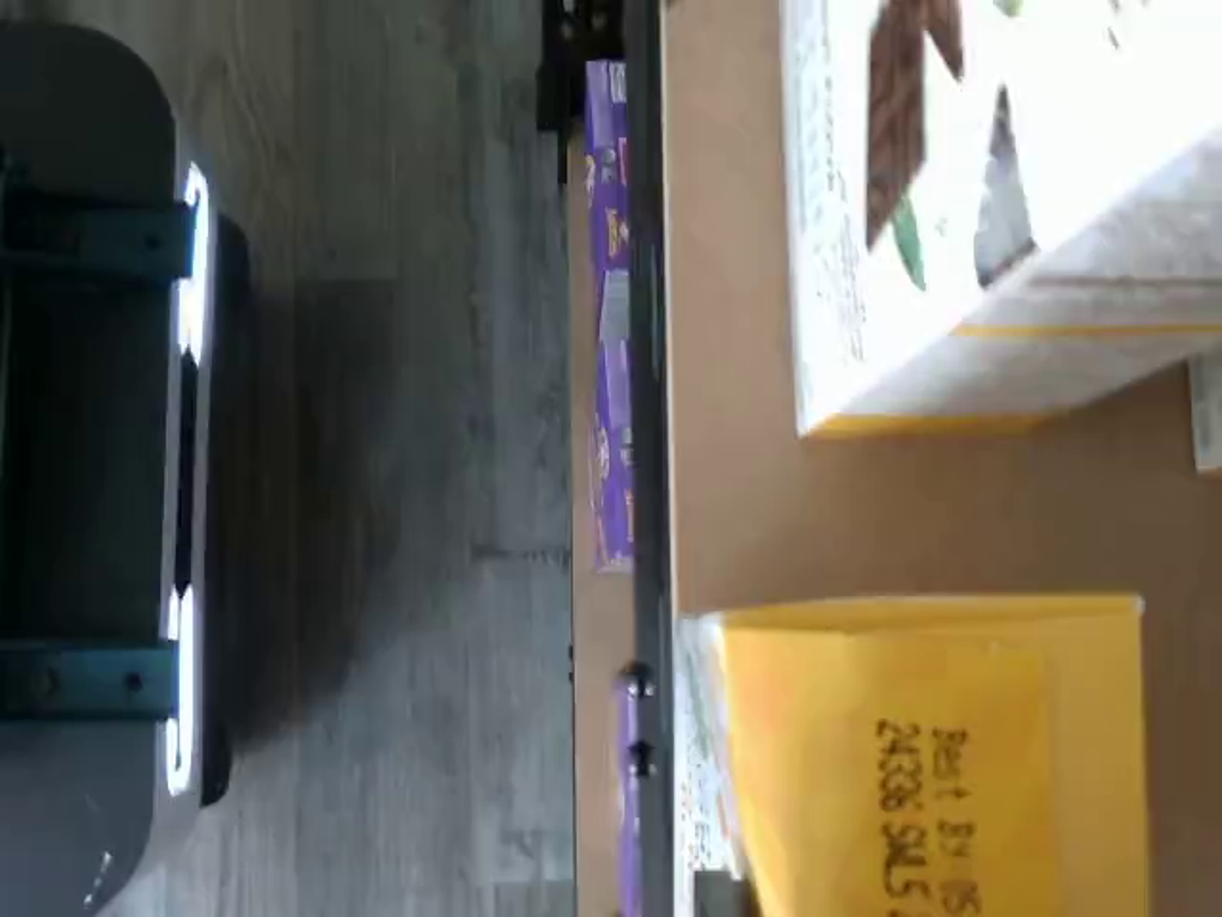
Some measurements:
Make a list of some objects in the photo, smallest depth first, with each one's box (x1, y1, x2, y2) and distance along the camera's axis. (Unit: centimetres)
- white food box: [781, 0, 1222, 434]; 14.6 cm
- purple box: [584, 61, 634, 569]; 74.0 cm

